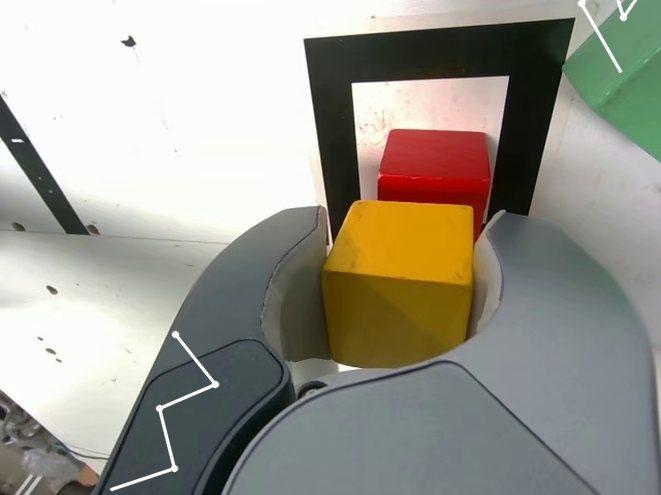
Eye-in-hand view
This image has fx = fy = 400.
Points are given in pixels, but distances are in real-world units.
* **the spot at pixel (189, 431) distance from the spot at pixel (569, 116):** 17.1 centimetres
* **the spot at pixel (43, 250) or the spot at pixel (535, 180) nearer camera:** The spot at pixel (535, 180)
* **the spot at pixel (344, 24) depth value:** 15.4 centimetres
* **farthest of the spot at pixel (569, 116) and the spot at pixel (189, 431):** The spot at pixel (569, 116)
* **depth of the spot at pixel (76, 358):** 40.4 centimetres
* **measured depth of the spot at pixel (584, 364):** 6.1 centimetres
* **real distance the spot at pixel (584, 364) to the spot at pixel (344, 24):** 14.3 centimetres
